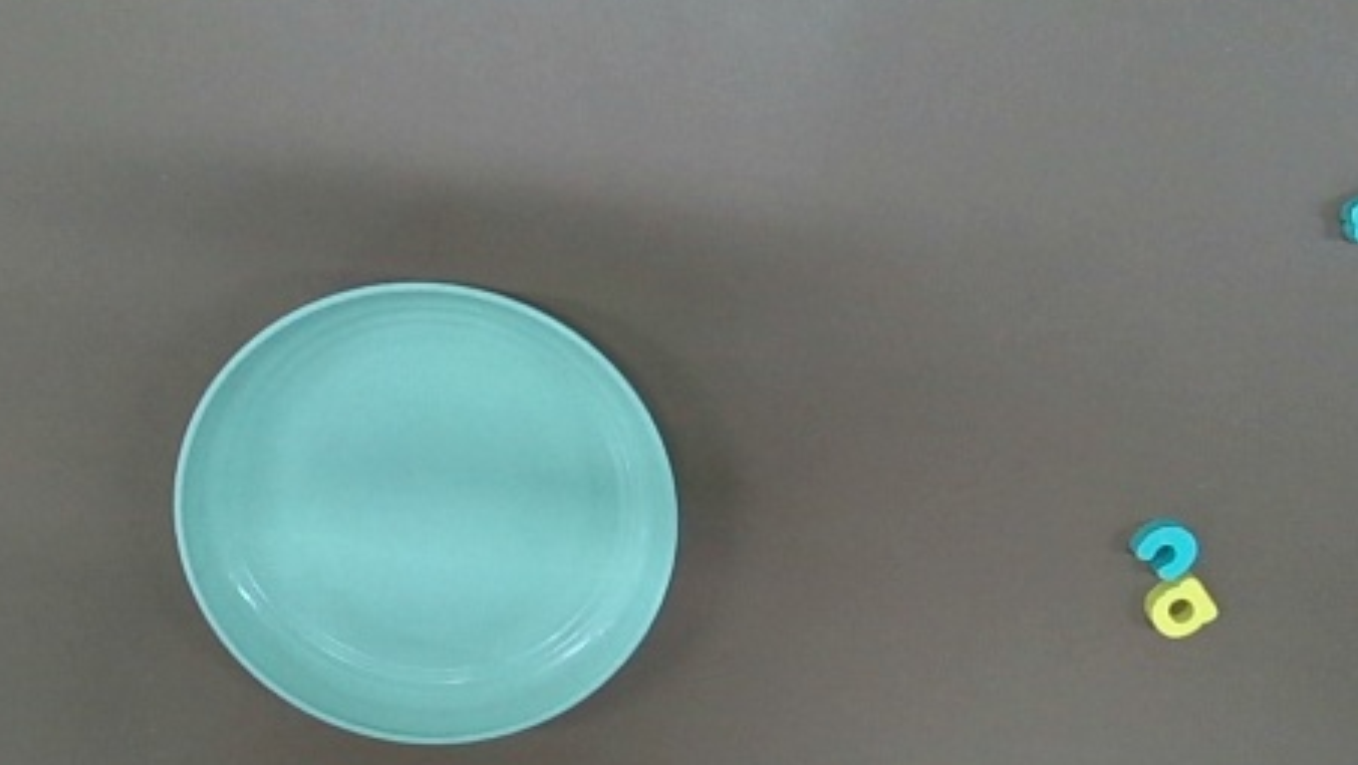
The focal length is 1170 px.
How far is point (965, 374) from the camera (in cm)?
46.2
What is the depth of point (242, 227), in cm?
44.6
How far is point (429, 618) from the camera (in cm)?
49.2
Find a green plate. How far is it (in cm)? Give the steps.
Position in the image: (426, 486)
Endpoints: (176, 513), (675, 513)
Apparent size = 675 − 176 = 499 px
True size ≈ 19.5 cm
Depth = focal length × true size / apparent size = 1170 × 19.5 / 499 = 45.7 cm
